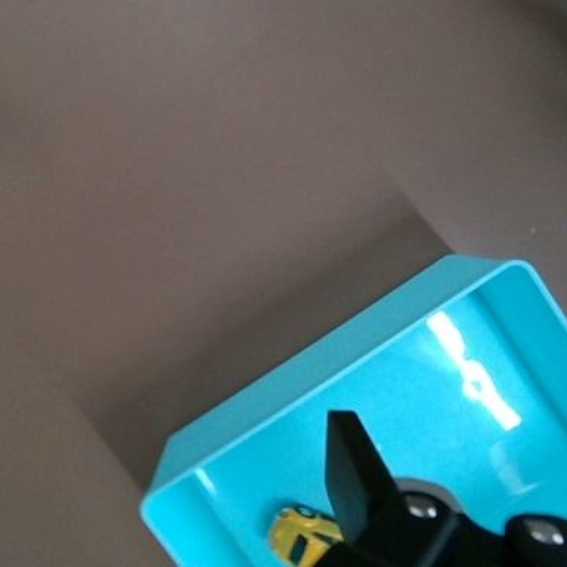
Prompt: If the gripper were to line up with the car at column 300, row 536, would it shift left or right?
Response: Right.

Prompt: Along the approach direction, how far is the car at column 300, row 536 past the fingertips in cm? Roughly is fine. Don't use digits.
Response: Twenty-eight centimetres.

